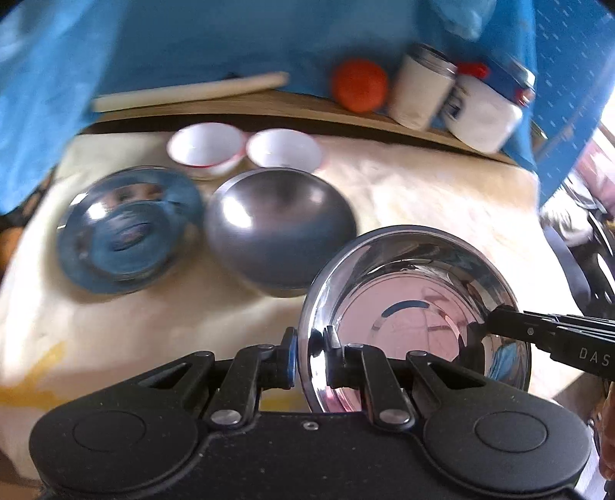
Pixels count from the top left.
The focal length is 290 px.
Question: From the camera, how far is pixel (x=461, y=267)?
(A) 1.3 in
(B) 4.1 in
(C) 7.4 in
(D) 2.3 in
Answer: C

Question: Along the viewing direction, how far away is the steel bowl near (x=415, y=307)?
(A) 19.8 in
(B) 32.3 in
(C) 12.1 in
(D) 7.4 in
Answer: D

Question: Compute the depth of pixel (x=456, y=87) in camera coordinates.
(A) 23.2 in
(B) 12.3 in
Answer: B

